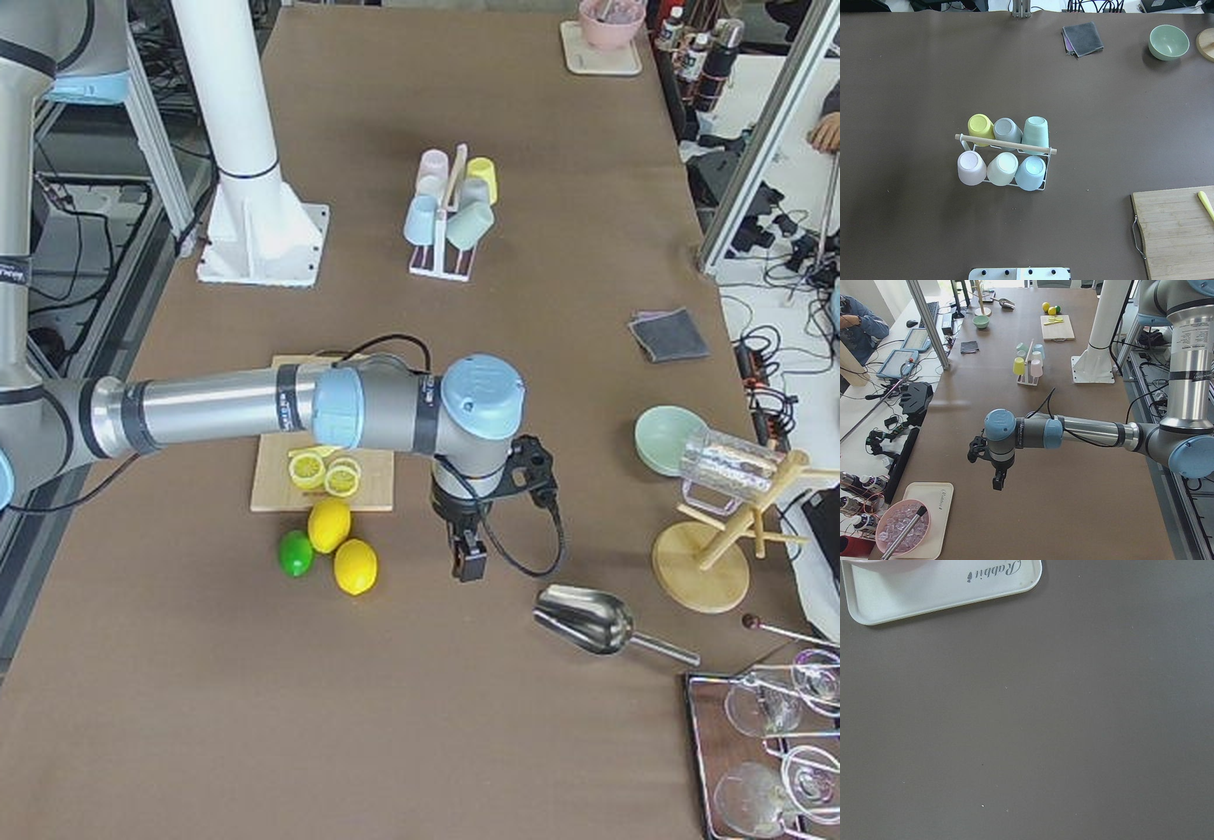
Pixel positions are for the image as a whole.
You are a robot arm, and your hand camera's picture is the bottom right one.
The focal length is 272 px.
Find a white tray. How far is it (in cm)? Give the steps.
Position in the image: (945, 587)
Endpoints: (845, 593), (1020, 593)
Size in the image = 1020 - 845 = 175 px
Actual size: about 27.9 cm
Depth = focal length * actual size / size in the image = 272 * 27.9 / 175 = 43.4 cm
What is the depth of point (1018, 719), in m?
0.411
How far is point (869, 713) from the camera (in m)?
0.424
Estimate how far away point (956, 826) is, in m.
0.408
